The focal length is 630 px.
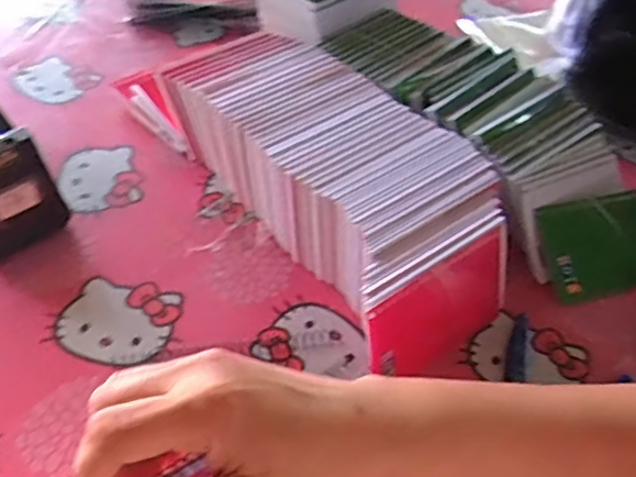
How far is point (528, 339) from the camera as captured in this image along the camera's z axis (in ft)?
1.572

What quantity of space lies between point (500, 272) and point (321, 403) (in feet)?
0.852

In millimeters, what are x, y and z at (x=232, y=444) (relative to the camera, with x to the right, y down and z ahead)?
(-31, 74, 225)

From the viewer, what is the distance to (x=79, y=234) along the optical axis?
492mm

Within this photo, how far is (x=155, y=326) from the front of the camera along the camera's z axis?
0.444m

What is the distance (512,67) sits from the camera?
60.0cm

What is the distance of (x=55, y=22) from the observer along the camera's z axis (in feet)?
2.303

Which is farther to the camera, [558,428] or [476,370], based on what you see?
[476,370]

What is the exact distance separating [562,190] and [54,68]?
1.659ft

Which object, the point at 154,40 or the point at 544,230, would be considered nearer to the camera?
the point at 544,230

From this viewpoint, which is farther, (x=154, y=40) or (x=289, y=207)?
(x=154, y=40)

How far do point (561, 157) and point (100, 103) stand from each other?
42.3cm

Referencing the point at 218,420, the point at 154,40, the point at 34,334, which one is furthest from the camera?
the point at 154,40

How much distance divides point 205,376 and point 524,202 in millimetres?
347

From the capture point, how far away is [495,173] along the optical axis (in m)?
0.485

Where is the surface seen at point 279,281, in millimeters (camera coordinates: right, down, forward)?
(-30, 33, 484)

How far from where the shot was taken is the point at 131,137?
0.582m

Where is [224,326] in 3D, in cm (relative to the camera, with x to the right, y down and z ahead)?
(-6.7, 6.3, 44.8)

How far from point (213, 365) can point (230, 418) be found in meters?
0.024

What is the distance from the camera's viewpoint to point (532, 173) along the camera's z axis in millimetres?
517

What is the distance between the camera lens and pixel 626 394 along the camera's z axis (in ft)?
1.167

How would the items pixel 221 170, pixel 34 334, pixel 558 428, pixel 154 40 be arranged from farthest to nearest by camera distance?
pixel 154 40
pixel 221 170
pixel 34 334
pixel 558 428

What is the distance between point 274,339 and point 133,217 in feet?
0.543
